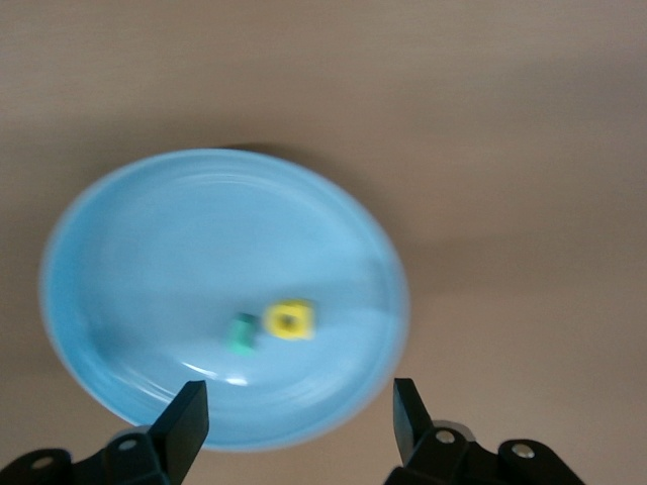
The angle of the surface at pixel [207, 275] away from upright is 89 deg.
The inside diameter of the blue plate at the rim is 0.190 m.
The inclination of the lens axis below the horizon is 68 deg.
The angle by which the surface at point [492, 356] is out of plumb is 90 deg.
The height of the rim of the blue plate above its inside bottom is 0.020 m.
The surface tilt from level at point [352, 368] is 31 deg.
